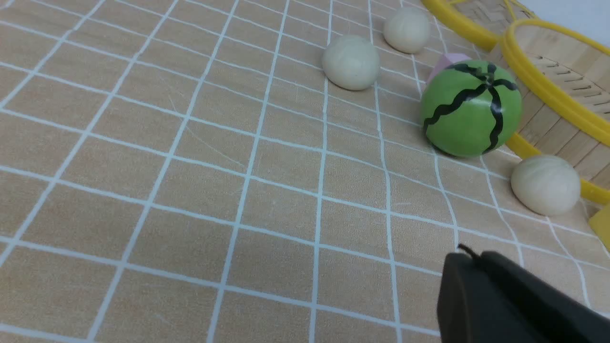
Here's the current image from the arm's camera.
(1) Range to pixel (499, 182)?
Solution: It's roughly 35.9 cm from the lens.
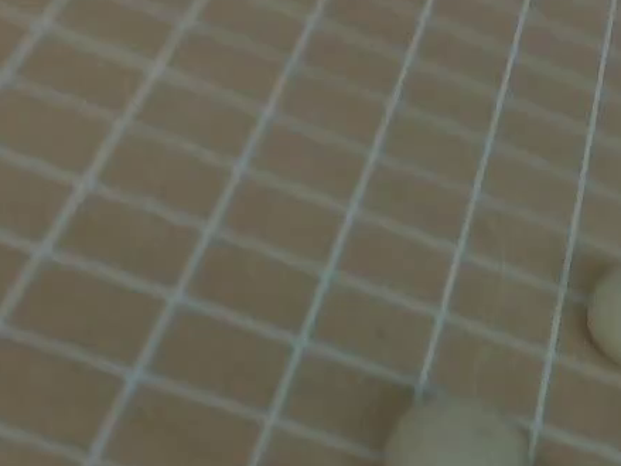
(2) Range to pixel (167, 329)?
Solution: It's roughly 47.3 cm from the lens.
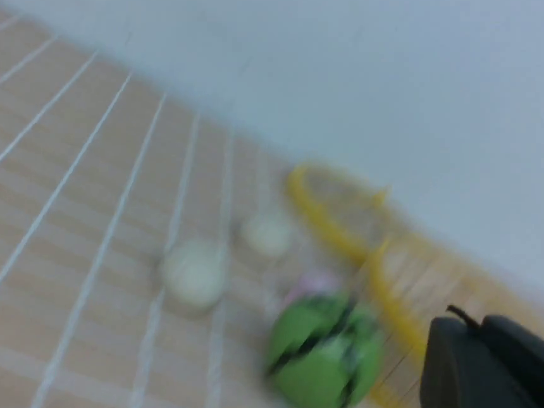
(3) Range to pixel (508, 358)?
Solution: It's roughly 9.6 cm from the lens.
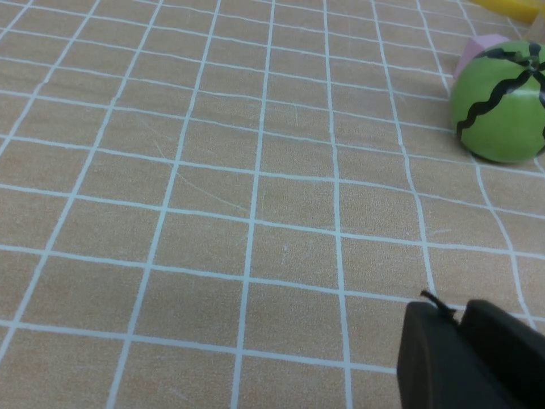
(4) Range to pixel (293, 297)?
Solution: It's roughly 24.9 cm from the lens.
